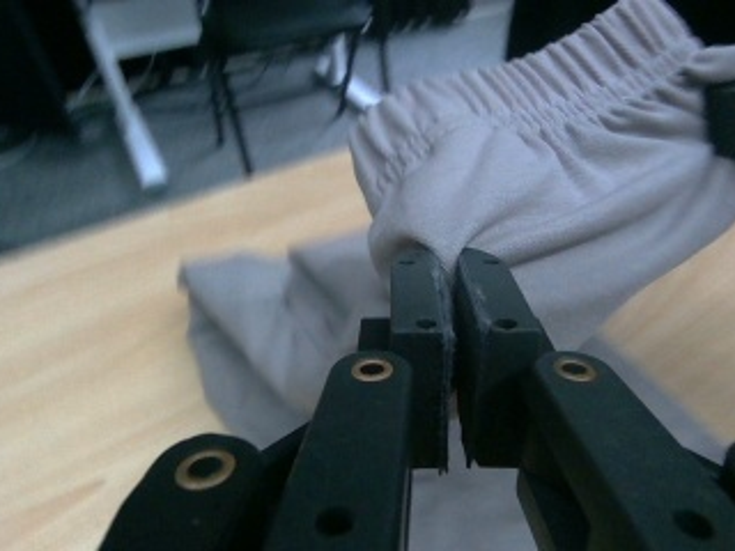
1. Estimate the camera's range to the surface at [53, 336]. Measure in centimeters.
About 30.4 cm.
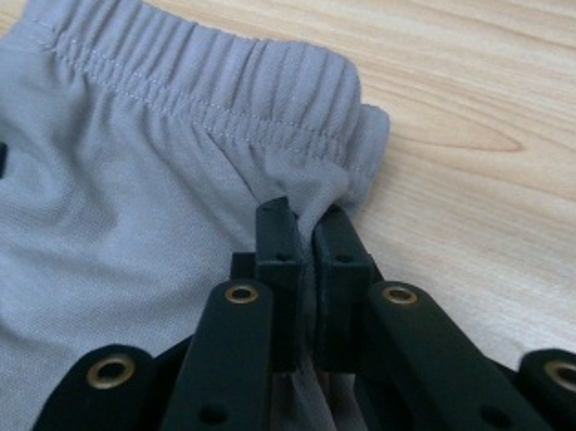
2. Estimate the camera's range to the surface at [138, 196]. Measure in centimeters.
About 10.2 cm.
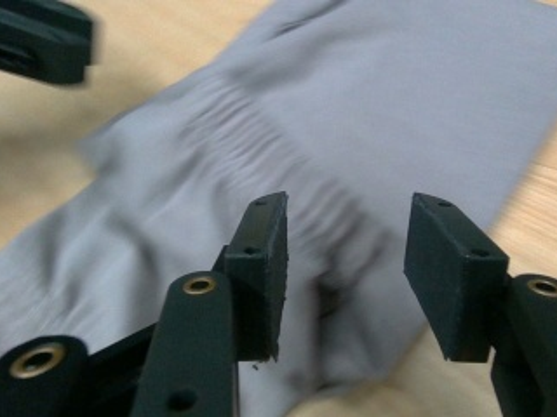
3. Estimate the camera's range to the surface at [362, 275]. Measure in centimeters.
About 15.9 cm.
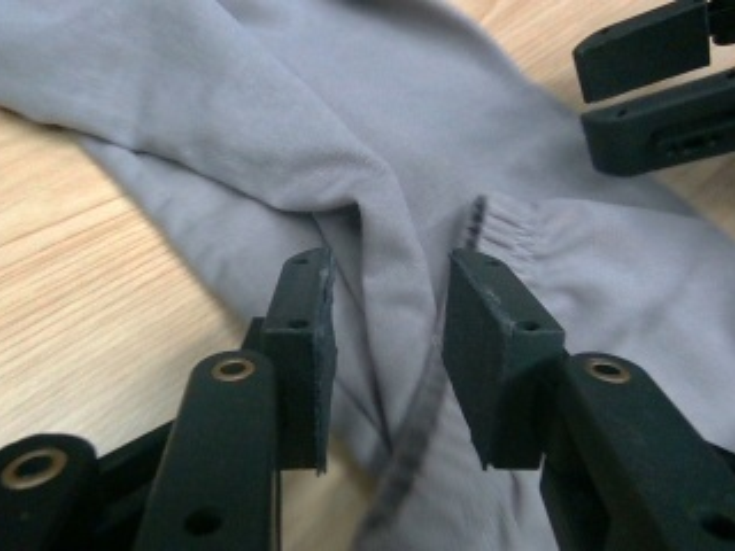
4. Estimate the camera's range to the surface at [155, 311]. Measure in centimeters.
About 14.1 cm.
